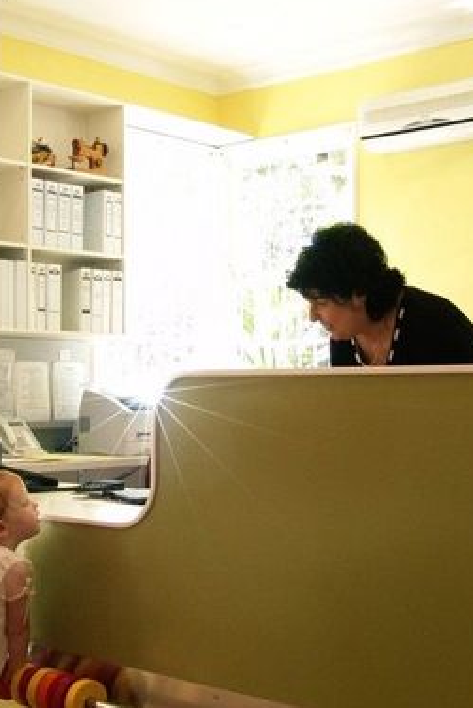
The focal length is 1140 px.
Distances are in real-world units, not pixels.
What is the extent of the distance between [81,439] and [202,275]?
1.77 m

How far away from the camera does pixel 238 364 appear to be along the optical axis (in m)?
6.26

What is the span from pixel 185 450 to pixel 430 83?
353 centimetres

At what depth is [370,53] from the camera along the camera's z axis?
18.5ft

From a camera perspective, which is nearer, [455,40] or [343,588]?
[343,588]

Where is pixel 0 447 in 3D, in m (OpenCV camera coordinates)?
(-0.85, 0.34, 4.07)

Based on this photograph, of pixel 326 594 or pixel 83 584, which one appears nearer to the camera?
pixel 326 594

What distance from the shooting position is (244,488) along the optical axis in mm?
2293

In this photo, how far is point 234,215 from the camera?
638 centimetres

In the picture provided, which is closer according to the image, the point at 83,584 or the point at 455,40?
the point at 83,584

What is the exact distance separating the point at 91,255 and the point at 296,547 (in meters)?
3.13

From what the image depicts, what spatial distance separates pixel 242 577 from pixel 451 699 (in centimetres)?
49

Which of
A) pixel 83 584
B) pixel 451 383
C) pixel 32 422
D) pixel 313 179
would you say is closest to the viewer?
pixel 451 383

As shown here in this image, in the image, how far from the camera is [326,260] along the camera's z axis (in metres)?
2.55

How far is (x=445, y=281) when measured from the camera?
536cm

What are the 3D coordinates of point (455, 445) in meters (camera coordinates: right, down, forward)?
(0.38, 0.16, 2.00)

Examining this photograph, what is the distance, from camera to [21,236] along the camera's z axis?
4.80 m

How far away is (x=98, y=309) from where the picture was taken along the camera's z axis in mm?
5208

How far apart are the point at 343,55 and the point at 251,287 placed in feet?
4.37

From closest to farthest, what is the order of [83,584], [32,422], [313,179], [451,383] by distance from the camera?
[451,383] < [83,584] < [32,422] < [313,179]

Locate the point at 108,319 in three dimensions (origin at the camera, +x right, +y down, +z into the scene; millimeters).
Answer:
(-593, -161, 5238)

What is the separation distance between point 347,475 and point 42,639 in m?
0.97

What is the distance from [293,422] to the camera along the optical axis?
2.21m
